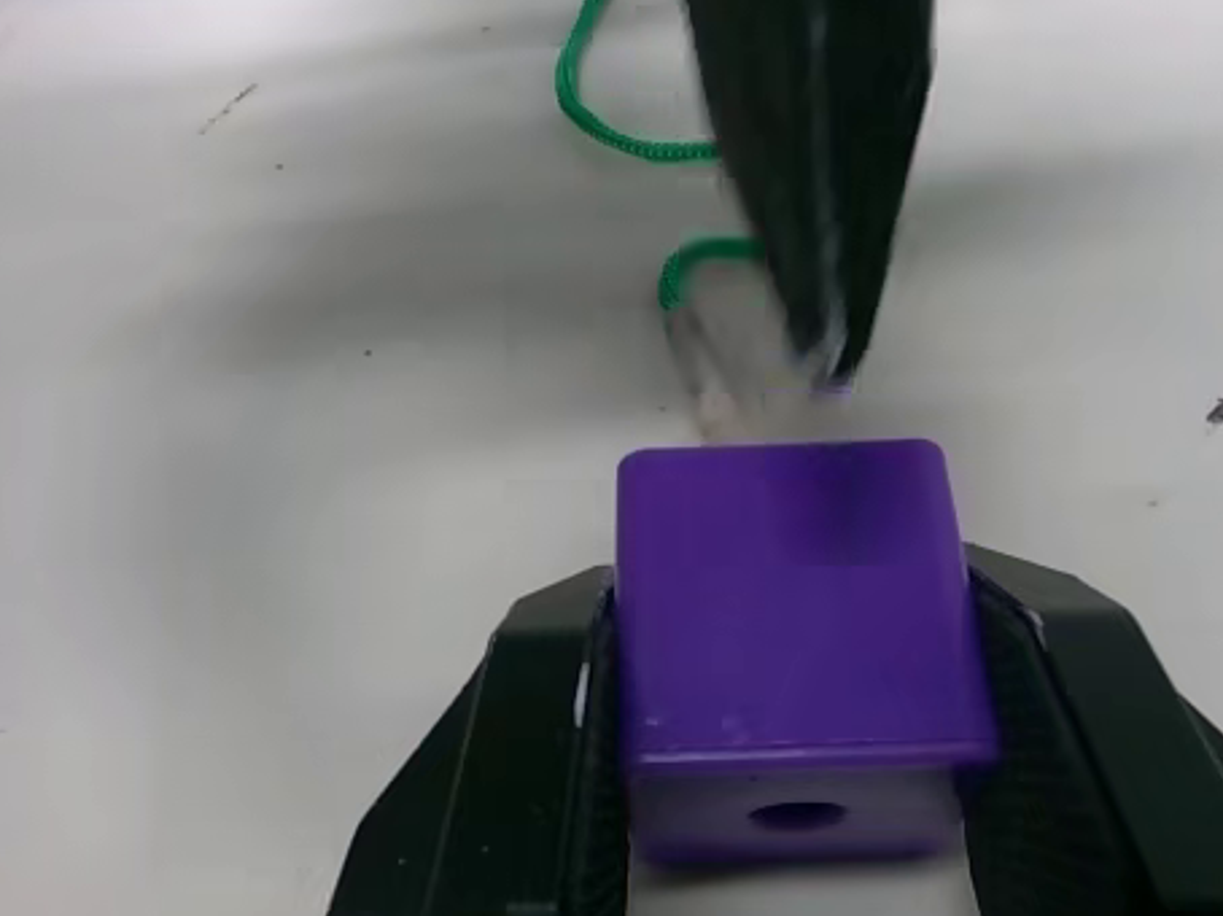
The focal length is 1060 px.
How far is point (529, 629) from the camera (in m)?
0.078
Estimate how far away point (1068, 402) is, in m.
0.129
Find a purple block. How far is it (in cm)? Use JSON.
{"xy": [801, 672], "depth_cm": 7.9}
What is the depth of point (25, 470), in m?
0.131
